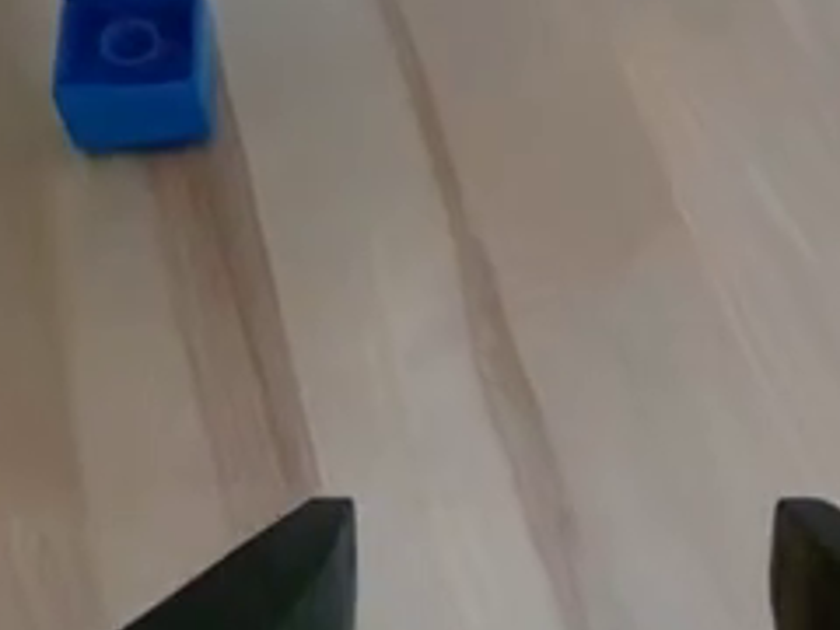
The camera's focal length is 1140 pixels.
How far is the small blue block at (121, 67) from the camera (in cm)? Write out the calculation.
True span ~ 3.4 cm
Edge pixels: (55, 72), (213, 61)
Apparent span = sqrt((213 - 55)**2 + (72 - 61)**2) = 158 px
Distance from the camera = focal length * true span / apparent span = 1140 * 3.4 / 158 = 24.5 cm
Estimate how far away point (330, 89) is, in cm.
27.4
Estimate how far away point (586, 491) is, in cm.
22.8
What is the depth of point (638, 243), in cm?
25.5
